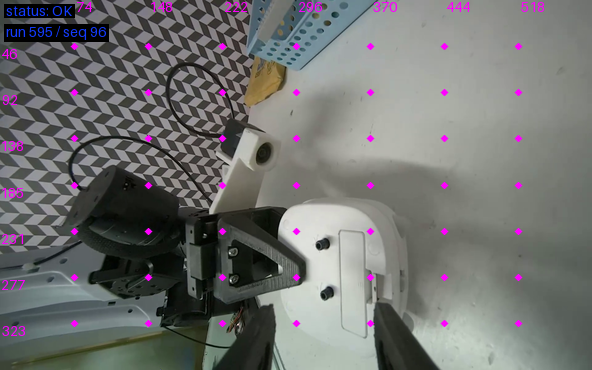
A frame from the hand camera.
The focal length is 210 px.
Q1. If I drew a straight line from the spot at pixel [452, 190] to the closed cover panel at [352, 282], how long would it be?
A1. 7.7 cm.

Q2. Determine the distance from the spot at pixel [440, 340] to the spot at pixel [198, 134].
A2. 62.3 cm.

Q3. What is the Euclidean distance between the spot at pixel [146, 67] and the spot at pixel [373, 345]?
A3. 65.1 cm.

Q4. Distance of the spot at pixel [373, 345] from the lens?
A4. 10.7 cm.

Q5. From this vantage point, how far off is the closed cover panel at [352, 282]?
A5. 11.5 cm.

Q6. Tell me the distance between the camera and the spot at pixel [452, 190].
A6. 12.2 cm.

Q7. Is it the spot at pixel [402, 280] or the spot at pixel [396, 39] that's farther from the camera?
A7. The spot at pixel [396, 39].

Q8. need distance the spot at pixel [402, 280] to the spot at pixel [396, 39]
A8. 17.0 cm.

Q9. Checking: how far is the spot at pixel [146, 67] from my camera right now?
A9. 48.7 cm.

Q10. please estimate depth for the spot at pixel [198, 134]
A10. 57.2 cm.

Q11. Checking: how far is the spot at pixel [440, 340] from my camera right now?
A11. 11.9 cm.

